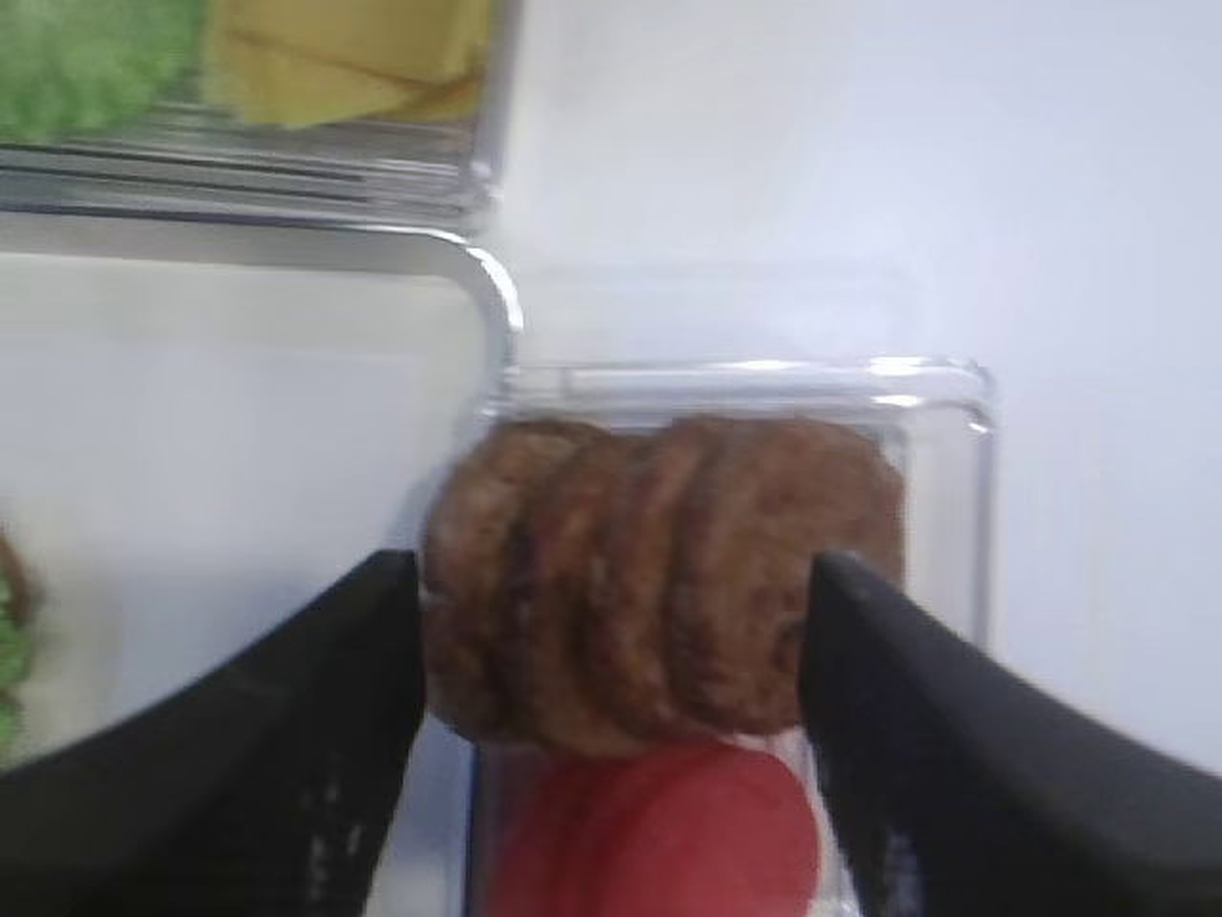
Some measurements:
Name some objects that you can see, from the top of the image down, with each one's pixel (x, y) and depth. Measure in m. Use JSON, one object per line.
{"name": "green lettuce", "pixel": [67, 65], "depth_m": 0.254}
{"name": "yellow cheese slice", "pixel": [237, 75], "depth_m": 0.257}
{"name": "yellow cheese slice", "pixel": [302, 94], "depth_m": 0.255}
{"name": "yellow cheese slice", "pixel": [457, 100], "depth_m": 0.245}
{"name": "clear plastic container", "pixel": [186, 155], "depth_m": 0.257}
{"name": "clear plastic container", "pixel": [207, 426], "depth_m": 0.291}
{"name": "brown burger patty", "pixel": [781, 493], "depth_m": 0.238}
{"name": "brown burger patty", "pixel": [468, 532], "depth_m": 0.220}
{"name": "brown burger patty", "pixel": [558, 541], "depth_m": 0.225}
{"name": "brown burger patty", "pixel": [12, 572], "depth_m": 0.284}
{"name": "brown burger patty", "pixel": [625, 637], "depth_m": 0.226}
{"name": "green lettuce", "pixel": [16, 646], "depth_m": 0.271}
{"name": "red tomato slice", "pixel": [623, 797], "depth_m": 0.249}
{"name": "red tomato slice", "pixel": [737, 835], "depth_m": 0.267}
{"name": "red tomato slice", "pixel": [522, 883], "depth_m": 0.240}

